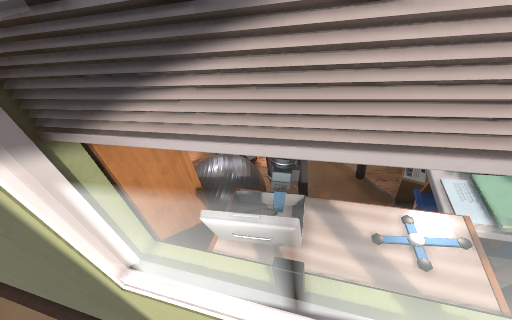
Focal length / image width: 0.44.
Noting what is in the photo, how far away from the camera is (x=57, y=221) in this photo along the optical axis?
485 mm

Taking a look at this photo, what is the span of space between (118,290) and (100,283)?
0.197 ft

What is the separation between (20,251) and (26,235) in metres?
0.250

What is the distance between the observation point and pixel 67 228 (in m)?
0.505

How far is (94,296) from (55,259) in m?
0.344

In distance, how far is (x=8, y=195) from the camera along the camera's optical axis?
42.8 centimetres

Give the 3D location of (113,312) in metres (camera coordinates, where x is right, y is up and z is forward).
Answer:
(-0.625, -0.669, 1.055)

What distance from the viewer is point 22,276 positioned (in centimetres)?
113.4

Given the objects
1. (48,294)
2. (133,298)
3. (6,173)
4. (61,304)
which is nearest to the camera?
(6,173)

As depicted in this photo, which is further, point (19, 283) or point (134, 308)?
point (19, 283)

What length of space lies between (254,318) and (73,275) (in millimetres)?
604

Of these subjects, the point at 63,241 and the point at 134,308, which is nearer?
the point at 63,241

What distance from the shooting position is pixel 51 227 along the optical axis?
0.492 m

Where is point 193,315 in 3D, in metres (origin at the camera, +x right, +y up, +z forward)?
(-0.165, -0.410, 0.635)

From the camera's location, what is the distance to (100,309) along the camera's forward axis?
111.6 cm

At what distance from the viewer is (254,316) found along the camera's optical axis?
20.71 inches

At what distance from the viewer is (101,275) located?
0.633m

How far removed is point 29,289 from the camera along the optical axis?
146.3cm

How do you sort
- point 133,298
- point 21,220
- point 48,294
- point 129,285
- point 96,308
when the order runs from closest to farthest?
point 21,220 → point 129,285 → point 133,298 → point 96,308 → point 48,294

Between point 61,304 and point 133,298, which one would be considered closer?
point 133,298

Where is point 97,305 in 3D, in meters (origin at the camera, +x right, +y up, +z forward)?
(-0.694, -0.637, 1.053)

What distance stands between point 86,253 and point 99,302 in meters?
0.610

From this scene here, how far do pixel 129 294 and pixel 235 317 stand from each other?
0.343 m
